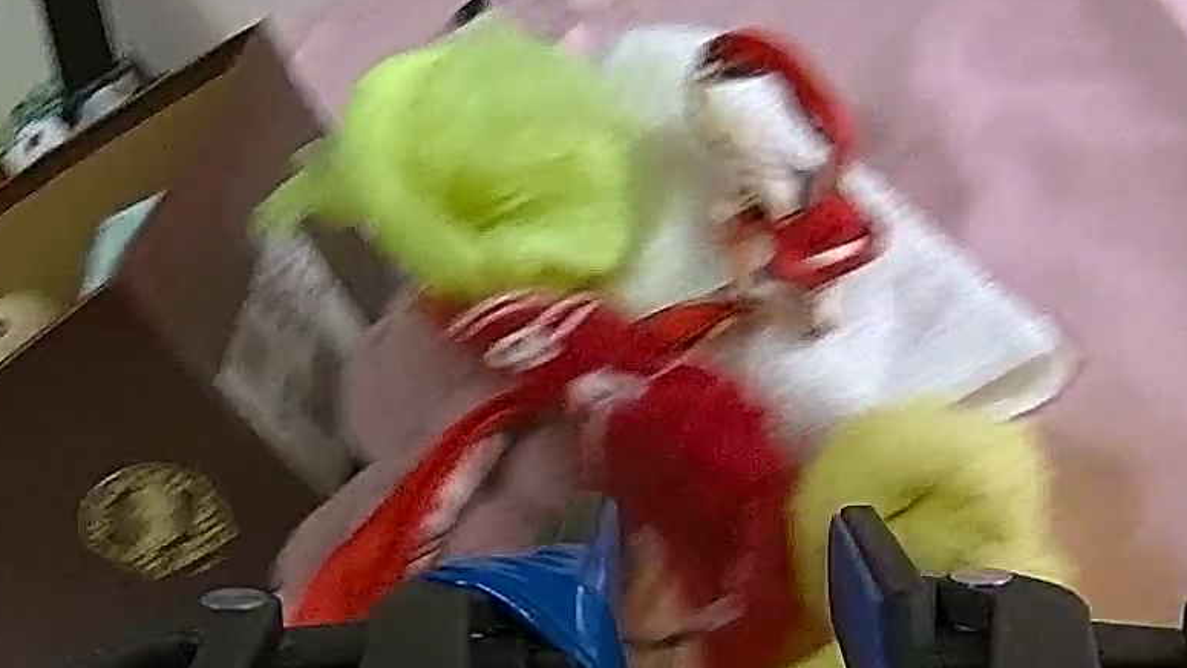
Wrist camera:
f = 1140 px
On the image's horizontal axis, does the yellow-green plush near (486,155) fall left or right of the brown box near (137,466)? right
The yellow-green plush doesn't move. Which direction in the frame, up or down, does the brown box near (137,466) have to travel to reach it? up
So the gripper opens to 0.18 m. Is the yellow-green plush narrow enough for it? yes
